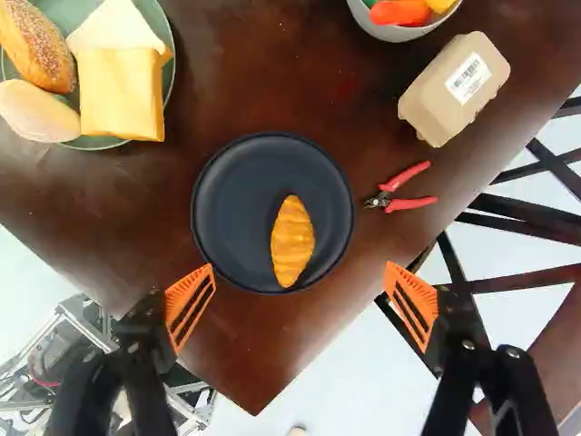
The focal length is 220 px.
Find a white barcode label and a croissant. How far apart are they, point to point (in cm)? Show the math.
White barcode label: pixel (467, 79), depth ≈ 28.1 cm
Croissant: pixel (292, 242), depth ≈ 32.2 cm
Offset across the image ≈ 32.1 cm
Depth offset = 32.2 − 28.1 = 4.1 cm
Total distance = √(offset across the image² + depth offset²) = √(32.1² + 4.1²) = 32.4 cm
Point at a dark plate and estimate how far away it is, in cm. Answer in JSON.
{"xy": [222, 209], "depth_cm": 35.6}
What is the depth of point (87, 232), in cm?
34.9
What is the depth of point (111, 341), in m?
0.604
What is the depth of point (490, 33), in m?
0.340
